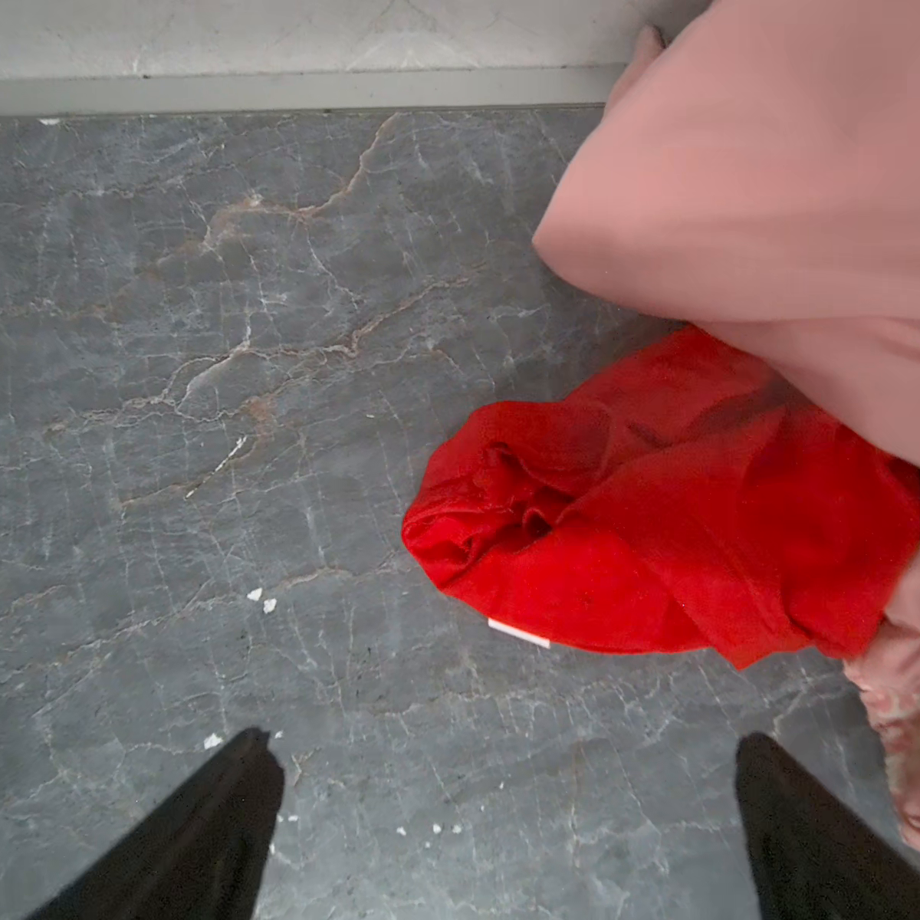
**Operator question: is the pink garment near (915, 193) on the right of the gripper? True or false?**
True

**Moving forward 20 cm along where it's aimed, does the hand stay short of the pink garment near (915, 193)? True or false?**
False

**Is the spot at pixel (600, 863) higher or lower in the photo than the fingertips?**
Lower

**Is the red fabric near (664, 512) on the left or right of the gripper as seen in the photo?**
right

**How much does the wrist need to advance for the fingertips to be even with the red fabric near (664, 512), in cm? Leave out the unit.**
7.7

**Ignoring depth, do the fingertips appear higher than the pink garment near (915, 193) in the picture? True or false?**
False

